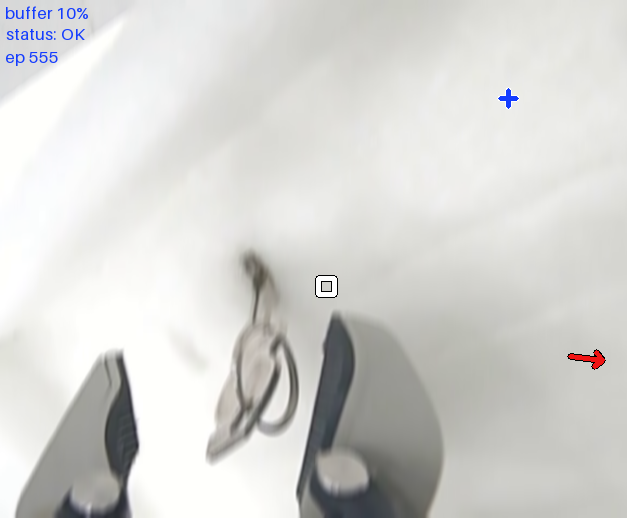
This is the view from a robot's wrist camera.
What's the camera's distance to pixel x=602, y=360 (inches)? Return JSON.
{"estimate_in": 4.6}
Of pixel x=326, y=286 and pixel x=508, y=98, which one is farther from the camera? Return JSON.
{"estimate": "pixel x=326, y=286"}
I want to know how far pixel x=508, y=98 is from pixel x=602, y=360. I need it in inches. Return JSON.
{"estimate_in": 2.3}
